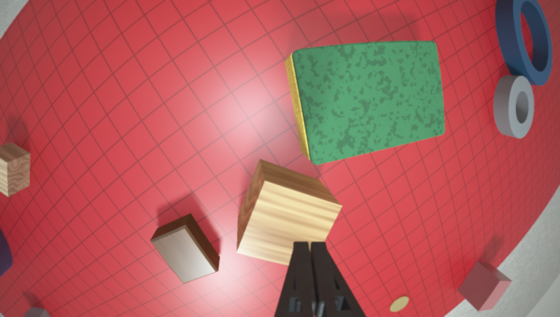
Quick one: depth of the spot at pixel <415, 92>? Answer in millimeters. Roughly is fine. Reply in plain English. Maybe 129 mm.
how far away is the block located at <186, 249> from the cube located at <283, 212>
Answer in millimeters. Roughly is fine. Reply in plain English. Close to 72 mm.
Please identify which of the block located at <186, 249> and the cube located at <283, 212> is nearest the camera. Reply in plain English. Looks like the cube.
